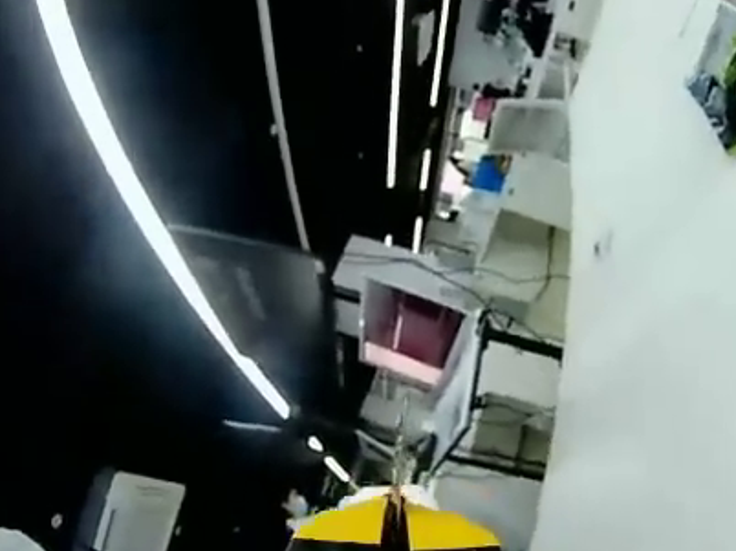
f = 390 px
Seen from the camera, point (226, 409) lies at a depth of 342 centimetres.
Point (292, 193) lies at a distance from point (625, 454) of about 375 centimetres.
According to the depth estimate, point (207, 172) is 276 centimetres from the camera.
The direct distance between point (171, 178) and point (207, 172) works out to 35 centimetres.
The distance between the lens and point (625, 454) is 26 centimetres.
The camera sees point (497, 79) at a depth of 507 centimetres.
